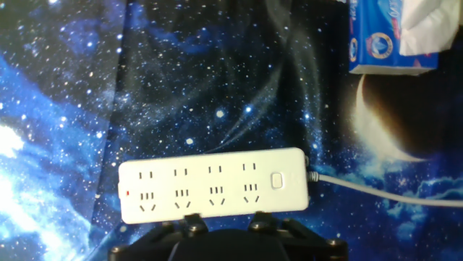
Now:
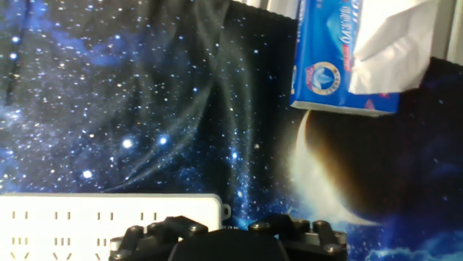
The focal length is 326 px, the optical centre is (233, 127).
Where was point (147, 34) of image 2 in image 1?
[227, 24]
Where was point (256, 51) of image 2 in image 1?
[319, 30]
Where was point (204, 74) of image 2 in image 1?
[276, 53]
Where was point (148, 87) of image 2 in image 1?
[232, 67]
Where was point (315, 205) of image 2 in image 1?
[375, 150]
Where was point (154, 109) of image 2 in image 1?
[238, 84]
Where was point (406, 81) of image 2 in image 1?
[443, 43]
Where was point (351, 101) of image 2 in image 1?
[402, 62]
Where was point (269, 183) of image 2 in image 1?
[337, 136]
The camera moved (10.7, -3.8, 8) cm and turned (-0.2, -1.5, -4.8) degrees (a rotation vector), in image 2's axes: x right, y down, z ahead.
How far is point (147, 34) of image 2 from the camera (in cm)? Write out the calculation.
Same point in image 1: (227, 24)
Lens distortion: small
Corrected for the turn = (227, 24) rotated by (0.2, 1.5, 4.8) degrees = (244, 23)
Parallax in x = 244 - 147 = 97 px
Pixels from centre = 244 - 233 = 11 px
Depth = (focal length * move right - pixels from centre * move ahead) / parallax = (326 * 10.7 - 11 * 8) / 97 = (3488.2 - 88) / 97 = 3400.2 / 97 = 35.1 cm
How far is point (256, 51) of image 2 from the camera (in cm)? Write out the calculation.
Same point in image 1: (319, 30)
Lens distortion: small
Corrected for the turn = (319, 30) rotated by (0.2, 1.5, 4.8) degrees = (336, 36)
Parallax in x = 336 - 256 = 80 px
Pixels from centre = 336 - 233 = 103 px
Depth = (focal length * move right - pixels from centre * move ahead) / parallax = (326 * 10.7 - 103 * 8) / 80 = (3488.2 - 824) / 80 = 2664.2 / 80 = 33.3 cm
